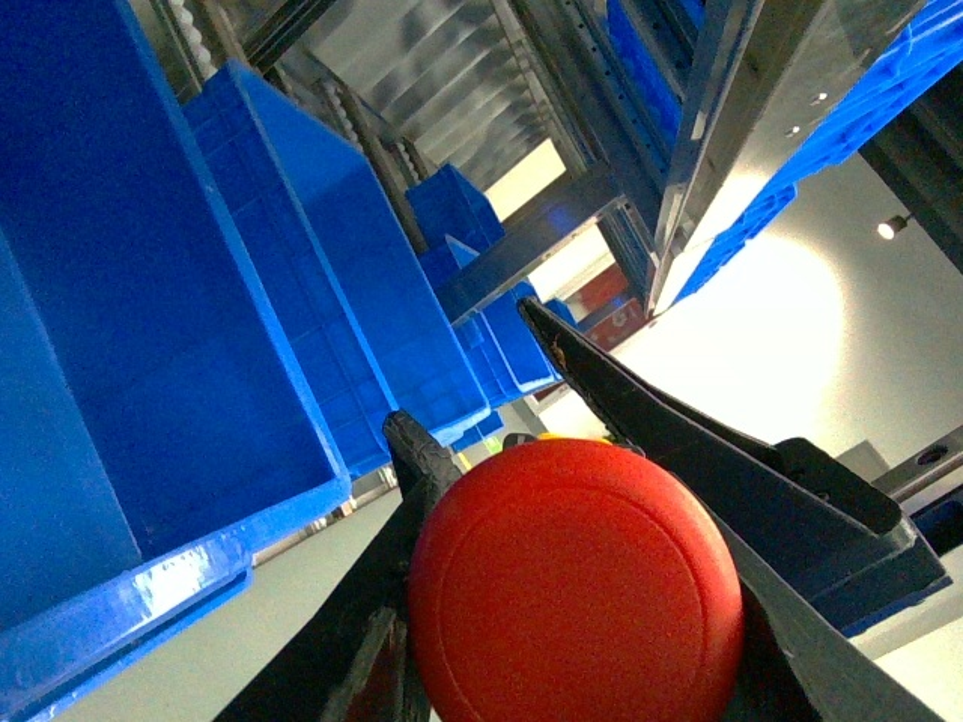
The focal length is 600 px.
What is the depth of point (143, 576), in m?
0.186
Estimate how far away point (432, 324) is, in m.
0.794
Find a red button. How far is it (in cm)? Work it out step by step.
Pixel: (574, 590)
Edges: (410, 580), (738, 580)
Apparent span = 738 - 410 = 328 px
Real span ≈ 3.7 cm
Distance from the camera = focal length * real span / apparent span = 600 * 3.7 / 328 = 6.8 cm
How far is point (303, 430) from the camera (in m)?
0.351
